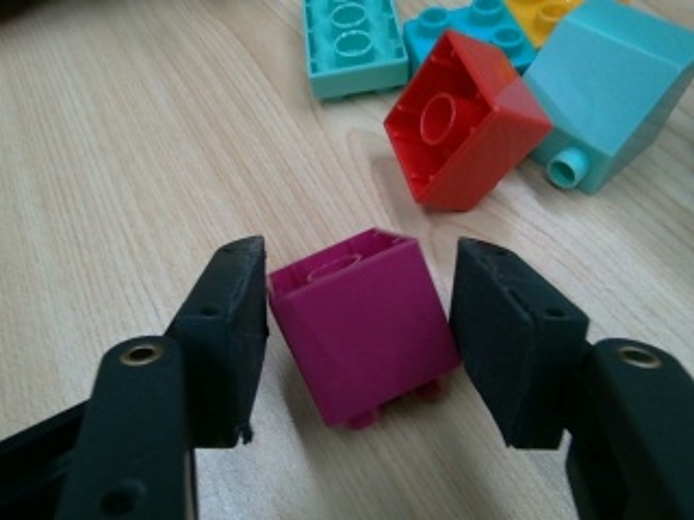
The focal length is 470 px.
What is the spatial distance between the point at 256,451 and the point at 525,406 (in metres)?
0.06

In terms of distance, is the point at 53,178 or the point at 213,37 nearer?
the point at 53,178

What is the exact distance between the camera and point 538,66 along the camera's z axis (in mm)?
125

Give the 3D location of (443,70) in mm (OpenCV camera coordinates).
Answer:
(25, -49, 122)

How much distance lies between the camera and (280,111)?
0.530 ft

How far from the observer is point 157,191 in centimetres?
15.0

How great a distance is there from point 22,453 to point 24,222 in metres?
0.12

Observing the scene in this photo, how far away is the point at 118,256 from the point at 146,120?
59 mm

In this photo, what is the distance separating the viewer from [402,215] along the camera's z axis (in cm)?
13.4

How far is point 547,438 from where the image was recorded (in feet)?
0.24

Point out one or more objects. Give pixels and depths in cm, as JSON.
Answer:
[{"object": "teal sloped brick", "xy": [612, 92], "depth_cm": 11.6}, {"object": "magenta brick", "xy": [363, 326], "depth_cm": 8.5}, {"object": "red brick", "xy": [463, 122], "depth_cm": 11.5}]

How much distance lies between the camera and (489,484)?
3.85 inches

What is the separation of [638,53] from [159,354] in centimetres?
12.2

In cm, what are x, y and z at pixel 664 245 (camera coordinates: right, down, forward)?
(7.9, -0.4, 12.1)

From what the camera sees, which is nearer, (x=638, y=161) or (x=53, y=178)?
(x=638, y=161)

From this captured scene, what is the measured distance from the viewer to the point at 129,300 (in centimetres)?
13.0

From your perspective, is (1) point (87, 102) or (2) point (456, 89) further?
(1) point (87, 102)

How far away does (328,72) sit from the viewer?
148 millimetres
